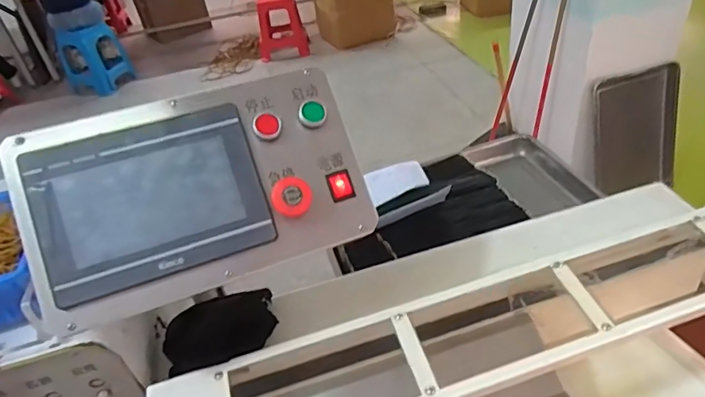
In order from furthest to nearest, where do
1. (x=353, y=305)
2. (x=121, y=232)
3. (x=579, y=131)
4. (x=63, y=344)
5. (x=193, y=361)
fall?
(x=579, y=131), (x=353, y=305), (x=193, y=361), (x=63, y=344), (x=121, y=232)

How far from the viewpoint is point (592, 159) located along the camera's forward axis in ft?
6.654

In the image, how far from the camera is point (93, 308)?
47.1 cm

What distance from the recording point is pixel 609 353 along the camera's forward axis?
2.537 feet

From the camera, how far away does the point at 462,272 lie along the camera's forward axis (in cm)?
71.5

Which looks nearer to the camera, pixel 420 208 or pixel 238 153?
pixel 238 153

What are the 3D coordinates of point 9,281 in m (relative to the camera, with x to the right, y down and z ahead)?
(-0.338, 0.082, 0.513)

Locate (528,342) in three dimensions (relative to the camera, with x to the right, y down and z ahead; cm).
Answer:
(23.9, 19.5, 66.7)

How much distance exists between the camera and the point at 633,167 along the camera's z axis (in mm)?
2069

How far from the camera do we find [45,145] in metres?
0.492

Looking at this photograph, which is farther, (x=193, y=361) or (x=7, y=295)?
(x=193, y=361)

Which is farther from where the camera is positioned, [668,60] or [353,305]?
[668,60]

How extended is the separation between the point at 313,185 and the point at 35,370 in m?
0.342

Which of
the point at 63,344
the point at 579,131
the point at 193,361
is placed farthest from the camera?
the point at 579,131

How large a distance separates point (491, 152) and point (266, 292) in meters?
0.796

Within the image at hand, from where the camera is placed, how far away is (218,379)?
57.3 centimetres

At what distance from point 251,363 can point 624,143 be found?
194.6 cm

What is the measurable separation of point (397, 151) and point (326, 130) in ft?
6.568

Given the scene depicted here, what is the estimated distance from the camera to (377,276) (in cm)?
71.4

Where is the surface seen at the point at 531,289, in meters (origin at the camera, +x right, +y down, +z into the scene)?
(0.230, 0.117, 0.630)

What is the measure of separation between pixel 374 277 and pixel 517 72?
71.53 inches

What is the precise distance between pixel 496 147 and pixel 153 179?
3.175 feet

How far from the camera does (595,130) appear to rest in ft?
6.490
